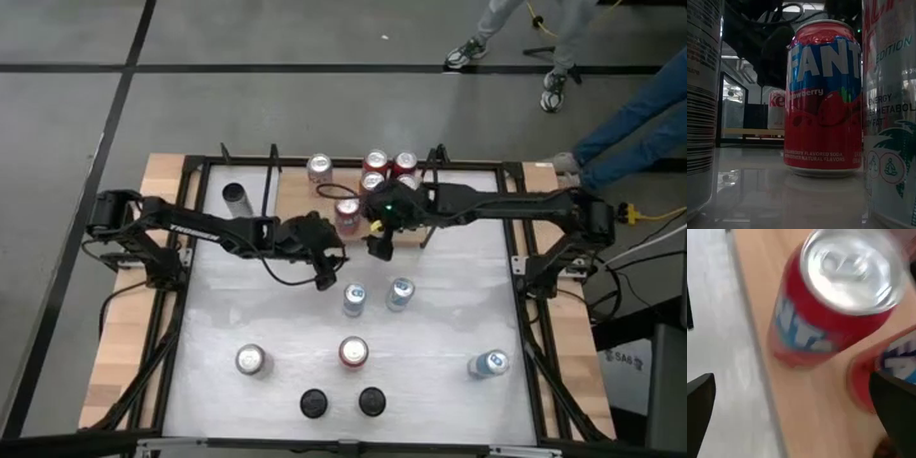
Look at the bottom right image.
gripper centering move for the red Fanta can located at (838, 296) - 2 cm right; 4 cm up.
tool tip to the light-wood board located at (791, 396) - 11 cm.
